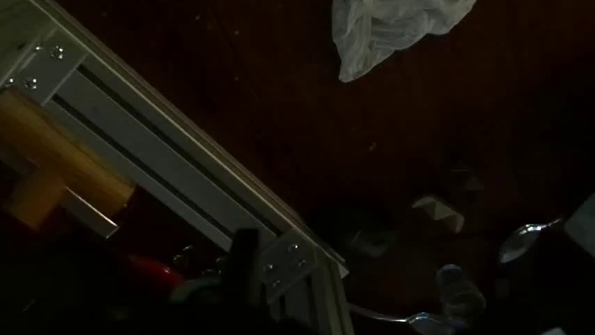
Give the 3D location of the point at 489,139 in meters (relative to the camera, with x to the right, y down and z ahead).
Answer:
(0.221, -0.032, 0.589)

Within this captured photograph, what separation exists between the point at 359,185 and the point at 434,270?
0.174 meters

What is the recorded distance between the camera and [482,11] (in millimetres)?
520

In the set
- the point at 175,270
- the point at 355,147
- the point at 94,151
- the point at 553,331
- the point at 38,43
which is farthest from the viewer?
the point at 553,331

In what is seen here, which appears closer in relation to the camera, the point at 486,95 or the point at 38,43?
the point at 38,43

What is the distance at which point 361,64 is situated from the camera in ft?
1.722

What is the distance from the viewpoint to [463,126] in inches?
22.76

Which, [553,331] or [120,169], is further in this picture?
[553,331]

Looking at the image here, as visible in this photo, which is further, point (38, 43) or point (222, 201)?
point (222, 201)

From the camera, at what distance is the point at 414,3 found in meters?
0.500

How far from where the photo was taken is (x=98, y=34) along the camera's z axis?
500 mm

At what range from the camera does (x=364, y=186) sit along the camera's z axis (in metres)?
0.603

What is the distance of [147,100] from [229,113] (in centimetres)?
8.5

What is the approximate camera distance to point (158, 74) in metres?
0.522

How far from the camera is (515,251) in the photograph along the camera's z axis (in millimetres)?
639

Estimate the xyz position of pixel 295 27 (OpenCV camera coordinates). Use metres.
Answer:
(-0.002, -0.138, 0.512)

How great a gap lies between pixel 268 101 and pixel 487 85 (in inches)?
9.36

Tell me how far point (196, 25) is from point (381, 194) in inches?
11.14

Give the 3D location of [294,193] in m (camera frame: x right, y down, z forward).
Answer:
(-0.004, 0.031, 0.599)

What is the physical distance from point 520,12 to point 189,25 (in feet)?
1.091

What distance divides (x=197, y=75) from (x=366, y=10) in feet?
0.590

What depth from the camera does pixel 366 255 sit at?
627mm

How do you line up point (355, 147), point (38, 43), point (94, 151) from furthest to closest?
point (355, 147), point (94, 151), point (38, 43)
